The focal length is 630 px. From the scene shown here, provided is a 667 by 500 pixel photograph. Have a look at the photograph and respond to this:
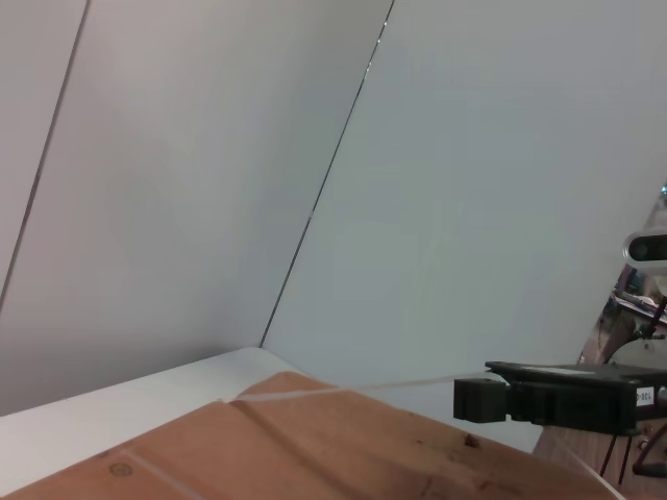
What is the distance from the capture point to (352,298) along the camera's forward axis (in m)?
0.90

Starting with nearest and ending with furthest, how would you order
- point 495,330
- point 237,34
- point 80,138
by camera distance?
point 80,138 < point 237,34 < point 495,330

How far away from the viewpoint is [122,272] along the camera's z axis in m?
0.71

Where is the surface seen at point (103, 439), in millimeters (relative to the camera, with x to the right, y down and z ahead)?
(-206, 173, 593)

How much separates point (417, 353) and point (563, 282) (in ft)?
0.69

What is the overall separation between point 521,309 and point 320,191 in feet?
1.07

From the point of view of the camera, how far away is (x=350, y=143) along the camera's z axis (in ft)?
2.94

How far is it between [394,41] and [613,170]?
0.33 m

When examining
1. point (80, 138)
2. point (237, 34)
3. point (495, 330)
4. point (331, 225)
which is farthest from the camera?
point (331, 225)

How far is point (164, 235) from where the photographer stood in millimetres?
741

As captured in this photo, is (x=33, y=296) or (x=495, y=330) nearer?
(x=33, y=296)

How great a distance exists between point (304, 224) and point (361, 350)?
0.20 m

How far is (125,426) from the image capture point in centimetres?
62.8

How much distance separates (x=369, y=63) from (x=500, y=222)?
0.29 metres

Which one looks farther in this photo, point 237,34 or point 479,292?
point 479,292

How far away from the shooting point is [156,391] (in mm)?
723

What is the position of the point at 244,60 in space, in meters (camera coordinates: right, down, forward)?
(-0.094, -0.221, 0.732)

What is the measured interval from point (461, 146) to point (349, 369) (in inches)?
13.56

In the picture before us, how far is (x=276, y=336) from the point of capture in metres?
0.96

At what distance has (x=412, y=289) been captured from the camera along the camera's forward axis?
0.85m

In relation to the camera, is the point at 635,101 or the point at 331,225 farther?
the point at 331,225

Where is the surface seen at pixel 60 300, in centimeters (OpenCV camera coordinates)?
(-27.6, 5.0, 66.5)

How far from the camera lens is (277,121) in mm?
810
